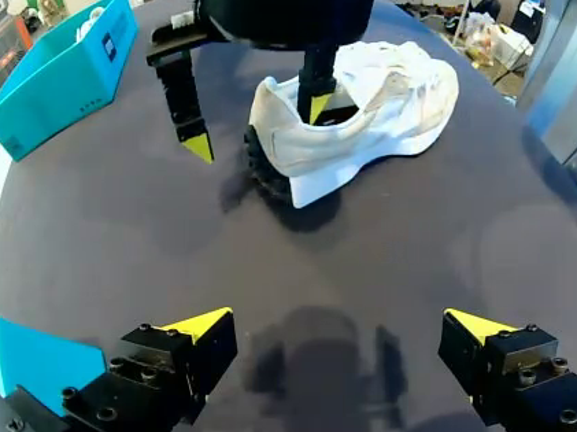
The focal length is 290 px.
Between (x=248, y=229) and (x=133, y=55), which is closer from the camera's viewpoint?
(x=248, y=229)

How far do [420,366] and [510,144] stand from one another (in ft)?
1.046

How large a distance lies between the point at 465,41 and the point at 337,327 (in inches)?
93.81

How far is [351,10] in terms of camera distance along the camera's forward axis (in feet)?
0.282

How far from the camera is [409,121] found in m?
0.268

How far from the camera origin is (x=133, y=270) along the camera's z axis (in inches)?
10.96

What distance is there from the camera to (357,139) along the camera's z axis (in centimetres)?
24.5

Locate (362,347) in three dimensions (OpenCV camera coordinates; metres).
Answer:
(0.059, 0.113, 0.223)

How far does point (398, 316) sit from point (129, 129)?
0.435 meters

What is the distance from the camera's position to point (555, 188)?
0.266 meters

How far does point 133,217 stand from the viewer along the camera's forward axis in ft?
1.017

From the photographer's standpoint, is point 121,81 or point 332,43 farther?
point 121,81

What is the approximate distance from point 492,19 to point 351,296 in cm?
254.7

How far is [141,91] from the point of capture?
0.433 metres

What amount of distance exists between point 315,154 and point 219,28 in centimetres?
15.5

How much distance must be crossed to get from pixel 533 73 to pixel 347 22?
2.675 feet

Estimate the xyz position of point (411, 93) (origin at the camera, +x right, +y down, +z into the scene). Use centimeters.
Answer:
(11.6, -11.9, 24.5)

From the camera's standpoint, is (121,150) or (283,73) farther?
(283,73)

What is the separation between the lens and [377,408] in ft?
0.643

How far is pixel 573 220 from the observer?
24.2 centimetres

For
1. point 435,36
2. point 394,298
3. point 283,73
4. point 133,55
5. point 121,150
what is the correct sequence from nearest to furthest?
point 394,298 → point 121,150 → point 283,73 → point 435,36 → point 133,55

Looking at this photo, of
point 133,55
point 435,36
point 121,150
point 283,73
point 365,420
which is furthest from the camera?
point 133,55

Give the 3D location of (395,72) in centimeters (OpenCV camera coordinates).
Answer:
(8.8, -12.4, 21.5)
